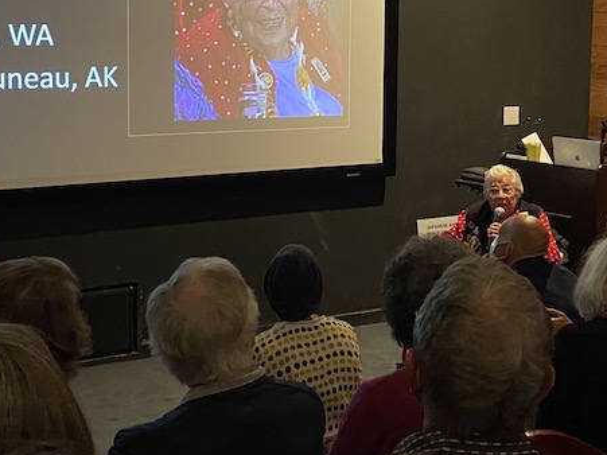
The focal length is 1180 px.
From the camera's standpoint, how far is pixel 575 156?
251 inches

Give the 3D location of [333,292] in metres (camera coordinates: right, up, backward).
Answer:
(0.17, -0.37, -6.71)

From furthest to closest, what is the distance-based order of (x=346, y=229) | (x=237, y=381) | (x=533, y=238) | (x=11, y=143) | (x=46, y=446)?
(x=346, y=229)
(x=11, y=143)
(x=533, y=238)
(x=237, y=381)
(x=46, y=446)

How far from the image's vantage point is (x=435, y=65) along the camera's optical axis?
687cm

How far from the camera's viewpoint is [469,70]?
23.0 ft

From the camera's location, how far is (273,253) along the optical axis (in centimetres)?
641

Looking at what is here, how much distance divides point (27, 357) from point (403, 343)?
1583mm

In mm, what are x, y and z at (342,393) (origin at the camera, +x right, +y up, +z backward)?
(115, -488, -3465)

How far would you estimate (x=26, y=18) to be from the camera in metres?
5.43

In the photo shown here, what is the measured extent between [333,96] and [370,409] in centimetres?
394

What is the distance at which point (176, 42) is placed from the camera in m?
5.89

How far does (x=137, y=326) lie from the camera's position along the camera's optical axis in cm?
605

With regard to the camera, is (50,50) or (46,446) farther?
(50,50)

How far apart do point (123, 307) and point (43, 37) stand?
140 centimetres

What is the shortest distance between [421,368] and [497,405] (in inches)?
5.6

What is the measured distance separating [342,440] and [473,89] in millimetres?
4579

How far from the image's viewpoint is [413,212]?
22.9ft

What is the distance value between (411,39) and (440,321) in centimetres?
510

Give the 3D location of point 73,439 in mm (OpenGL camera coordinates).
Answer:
(-279, -258, -1463)

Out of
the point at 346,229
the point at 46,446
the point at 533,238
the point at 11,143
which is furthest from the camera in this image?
the point at 346,229

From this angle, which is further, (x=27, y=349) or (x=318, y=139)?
(x=318, y=139)

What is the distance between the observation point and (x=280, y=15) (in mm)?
6181

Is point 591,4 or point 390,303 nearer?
point 390,303
